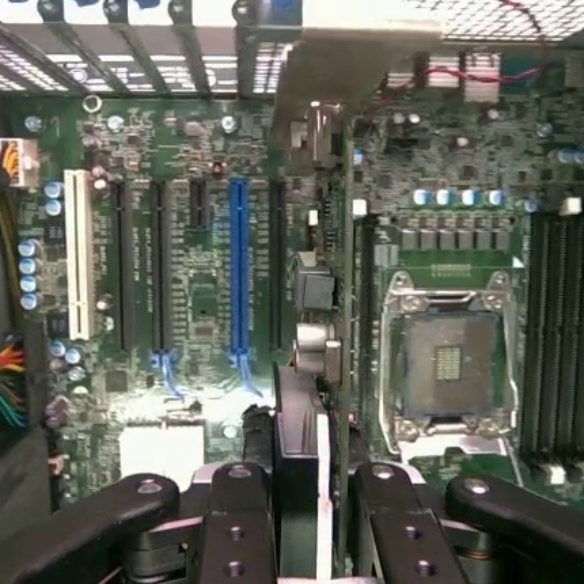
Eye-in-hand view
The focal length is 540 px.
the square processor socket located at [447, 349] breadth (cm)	5
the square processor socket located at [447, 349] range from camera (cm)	29
